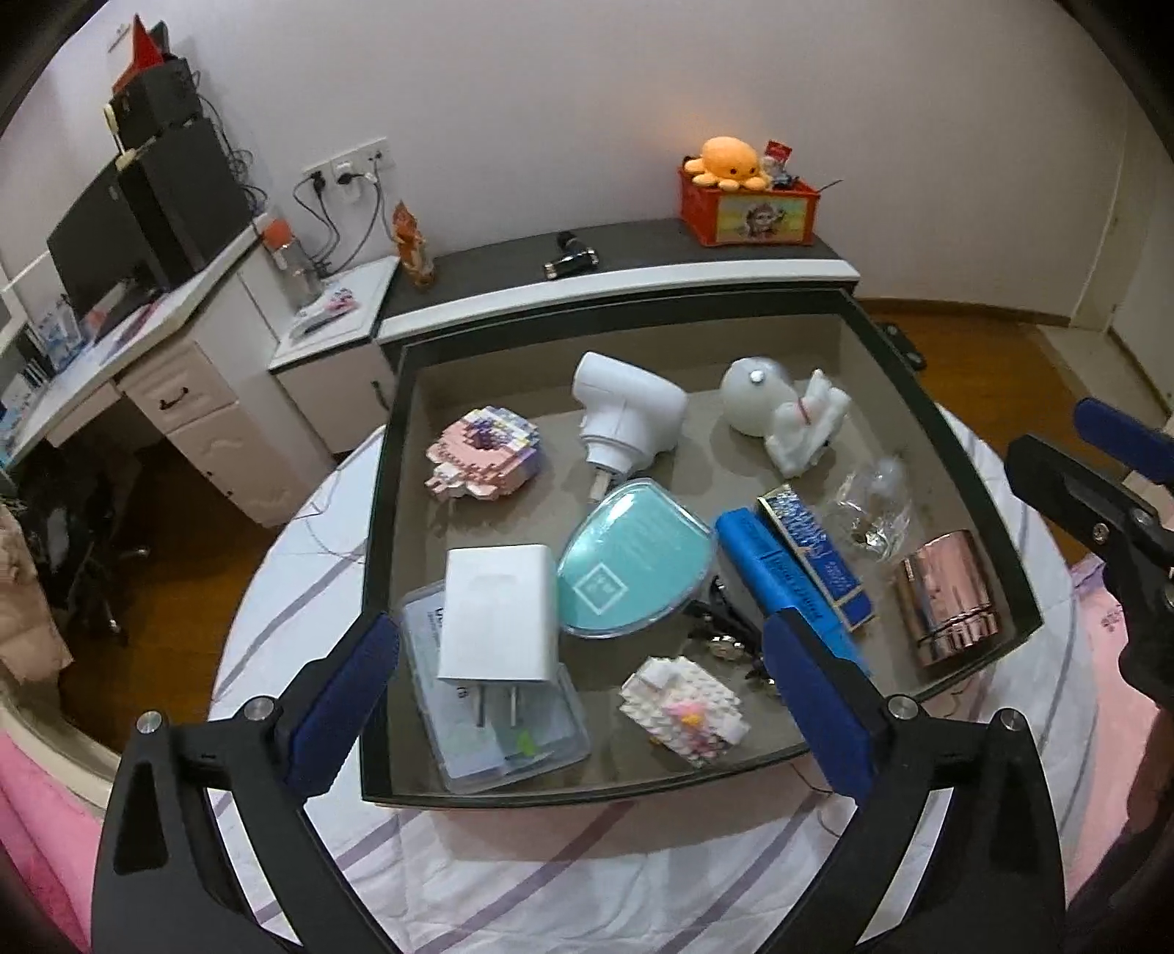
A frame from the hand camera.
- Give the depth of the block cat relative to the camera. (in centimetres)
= 12.8
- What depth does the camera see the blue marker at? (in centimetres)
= 17.8
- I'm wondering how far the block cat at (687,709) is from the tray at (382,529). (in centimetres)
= 14.1
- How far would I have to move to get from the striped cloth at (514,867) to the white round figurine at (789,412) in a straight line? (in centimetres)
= 24.4
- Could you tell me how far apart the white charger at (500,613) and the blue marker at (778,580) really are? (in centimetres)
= 11.7
